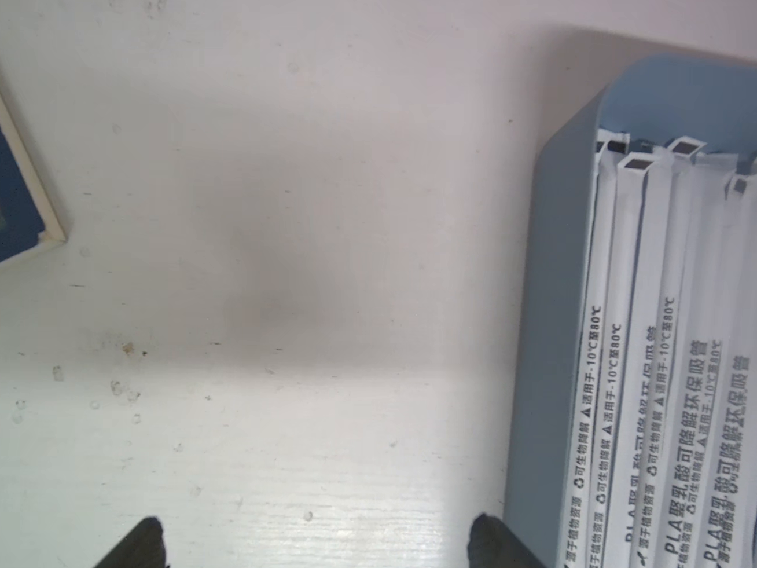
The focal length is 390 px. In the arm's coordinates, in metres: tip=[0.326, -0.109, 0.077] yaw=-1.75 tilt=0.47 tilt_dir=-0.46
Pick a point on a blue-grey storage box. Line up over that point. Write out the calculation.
Blue-grey storage box: pixel (745, 108)
Going straight down, the gripper lands at: (307, 442)
Offset right in the image ~ 0.174 m
Offset up in the image ~ 0.127 m
Image right, in the arm's axes = (cos(yaw), sin(yaw)) = (cos(-1.75), sin(-1.75)) = (-0.178, -0.984)
Image up, in the arm's axes = (-sin(yaw), cos(yaw)) = (0.984, -0.178)
Move = offset right * image right + offset up * image up = 0.174 * (-0.178, -0.984) + 0.127 * (0.984, -0.178) = (0.094, -0.194) m
New position = tip + move = (0.326, -0.109) + (0.094, -0.194) = (0.420, -0.303) m
Length of the move = sqrt(0.094**2 + (-0.194)**2) = 0.216 m
Lined up already (within 0.02 m)? 0.216 >= 0.02, so no
